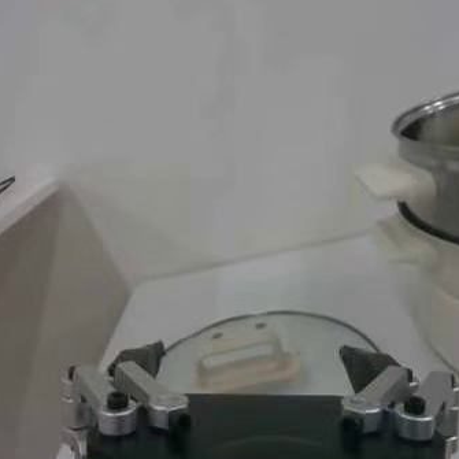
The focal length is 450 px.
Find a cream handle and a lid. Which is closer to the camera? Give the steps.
Cream handle: at (406, 250), depth: about 38.0 cm
Lid: at (263, 352), depth: about 43.3 cm
Depths: 38.0 < 43.3
Closer: cream handle
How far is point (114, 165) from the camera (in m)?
0.689
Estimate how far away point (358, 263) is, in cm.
63.6
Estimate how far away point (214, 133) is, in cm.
66.5
